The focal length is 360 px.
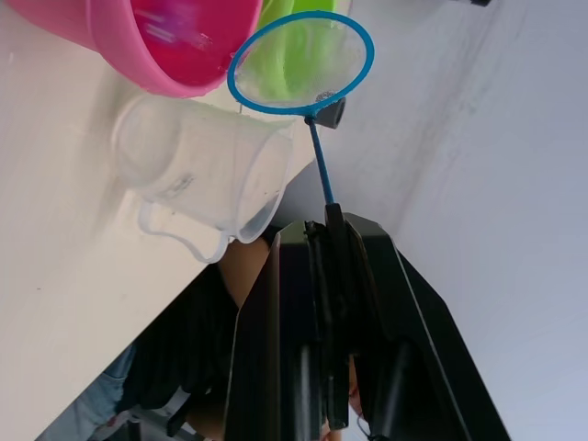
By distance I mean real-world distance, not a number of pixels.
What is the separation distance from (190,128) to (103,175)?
7.6 centimetres

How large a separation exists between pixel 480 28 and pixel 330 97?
619 millimetres

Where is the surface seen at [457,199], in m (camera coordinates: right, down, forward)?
(0.359, -0.038, 0.782)

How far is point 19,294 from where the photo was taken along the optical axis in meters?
0.23

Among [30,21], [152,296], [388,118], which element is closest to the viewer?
[30,21]

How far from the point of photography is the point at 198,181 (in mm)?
258

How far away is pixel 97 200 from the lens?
10.56 inches

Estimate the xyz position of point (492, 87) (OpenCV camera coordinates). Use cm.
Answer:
(37.4, -24.3, 66.5)

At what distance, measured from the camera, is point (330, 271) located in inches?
2.87

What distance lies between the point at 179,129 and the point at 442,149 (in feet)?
2.10

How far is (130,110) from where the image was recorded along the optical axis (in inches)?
10.12

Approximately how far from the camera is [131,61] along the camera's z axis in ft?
0.45

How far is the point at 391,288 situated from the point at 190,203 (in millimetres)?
225

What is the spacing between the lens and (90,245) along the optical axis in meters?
0.28

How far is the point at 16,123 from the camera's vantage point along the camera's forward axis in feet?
0.62

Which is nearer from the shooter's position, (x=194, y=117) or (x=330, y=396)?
(x=330, y=396)

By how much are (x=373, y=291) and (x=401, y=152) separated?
2.551 feet

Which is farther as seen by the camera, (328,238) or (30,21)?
(30,21)

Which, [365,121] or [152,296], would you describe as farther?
[365,121]

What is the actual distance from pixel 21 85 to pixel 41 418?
0.901 ft

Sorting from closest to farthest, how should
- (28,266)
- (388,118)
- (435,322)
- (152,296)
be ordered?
(435,322) → (28,266) → (152,296) → (388,118)

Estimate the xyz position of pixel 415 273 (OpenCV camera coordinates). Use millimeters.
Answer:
(23, 11, 67)

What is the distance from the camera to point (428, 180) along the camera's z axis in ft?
2.60
